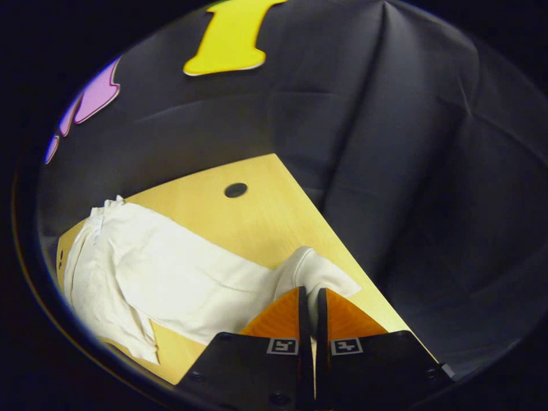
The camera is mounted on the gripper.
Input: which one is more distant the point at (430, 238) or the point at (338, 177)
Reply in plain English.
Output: I think the point at (338, 177).
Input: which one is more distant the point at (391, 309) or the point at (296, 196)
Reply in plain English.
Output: I think the point at (296, 196).
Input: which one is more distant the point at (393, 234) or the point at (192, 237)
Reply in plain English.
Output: I think the point at (393, 234).
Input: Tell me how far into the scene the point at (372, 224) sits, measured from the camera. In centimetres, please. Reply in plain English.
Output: Its depth is about 53.5 centimetres.
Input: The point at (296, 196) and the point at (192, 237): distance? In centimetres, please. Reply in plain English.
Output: approx 22.8 centimetres
